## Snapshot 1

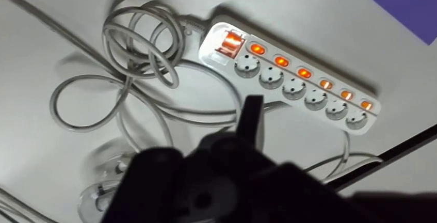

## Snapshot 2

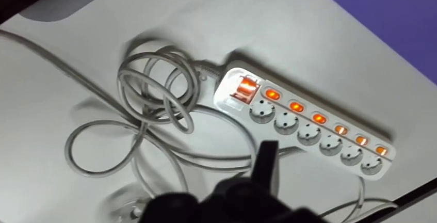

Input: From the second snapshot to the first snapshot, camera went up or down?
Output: down
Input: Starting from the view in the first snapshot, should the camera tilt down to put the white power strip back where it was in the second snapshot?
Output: no
